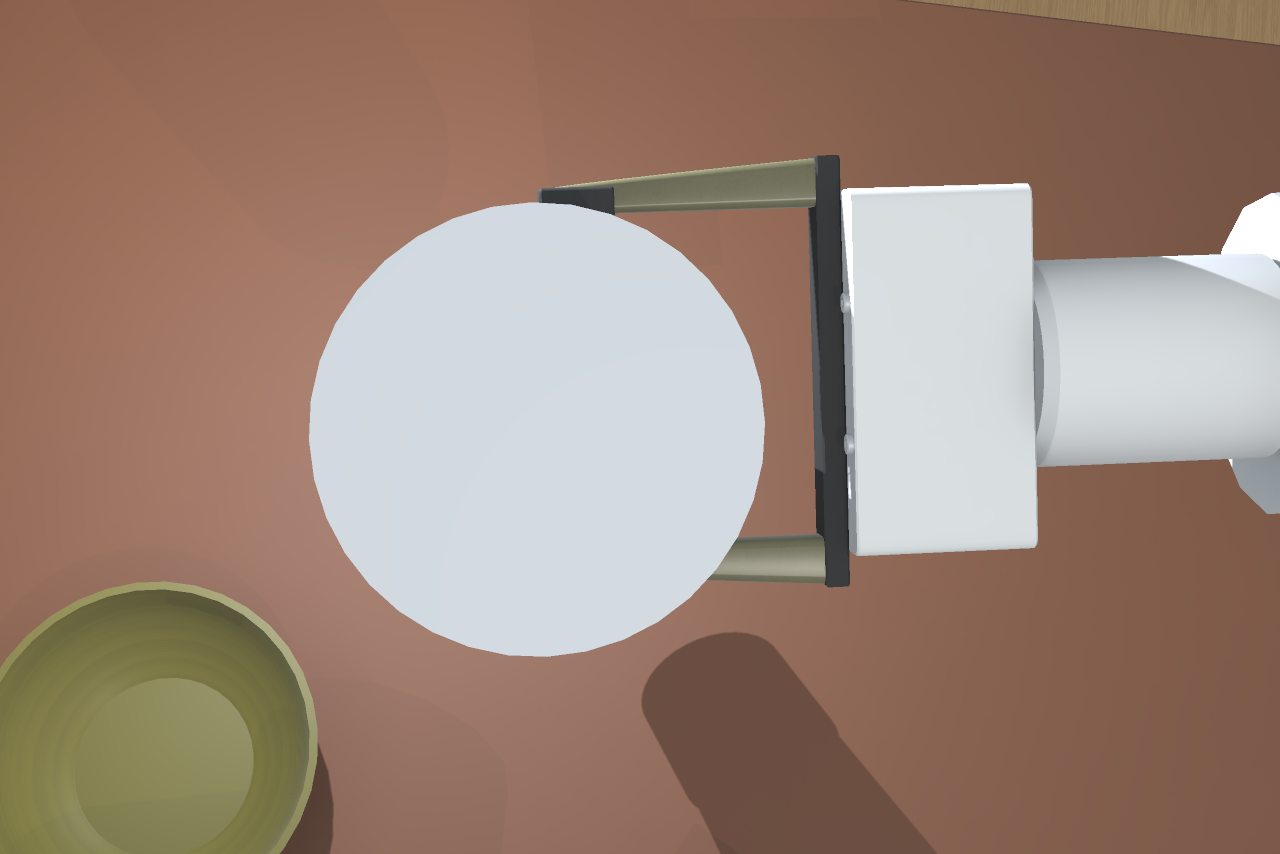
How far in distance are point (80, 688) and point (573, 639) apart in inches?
18.12

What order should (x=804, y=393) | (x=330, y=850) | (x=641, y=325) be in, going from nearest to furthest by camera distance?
(x=641, y=325)
(x=330, y=850)
(x=804, y=393)

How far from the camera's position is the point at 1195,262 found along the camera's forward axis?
0.484 meters

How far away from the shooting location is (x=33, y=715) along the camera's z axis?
0.734 meters

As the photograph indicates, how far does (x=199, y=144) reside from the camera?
830 mm

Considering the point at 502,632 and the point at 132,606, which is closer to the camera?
the point at 502,632

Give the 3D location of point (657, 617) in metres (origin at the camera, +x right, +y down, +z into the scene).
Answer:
(0.003, 0.032, 0.334)

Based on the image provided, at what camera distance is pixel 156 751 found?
2.433ft

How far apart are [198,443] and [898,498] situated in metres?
0.392

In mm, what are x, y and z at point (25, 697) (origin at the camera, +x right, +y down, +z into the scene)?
(-227, 100, 731)

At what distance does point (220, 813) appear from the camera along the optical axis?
0.733 meters

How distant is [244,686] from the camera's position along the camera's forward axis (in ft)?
2.440

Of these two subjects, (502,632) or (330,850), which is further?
(330,850)

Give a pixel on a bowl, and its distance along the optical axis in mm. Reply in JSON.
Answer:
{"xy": [154, 729], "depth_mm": 744}

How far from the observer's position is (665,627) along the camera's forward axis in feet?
2.483

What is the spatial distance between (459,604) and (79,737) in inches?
18.05

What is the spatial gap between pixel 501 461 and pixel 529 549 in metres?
0.016

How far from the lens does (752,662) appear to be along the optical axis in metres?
0.752
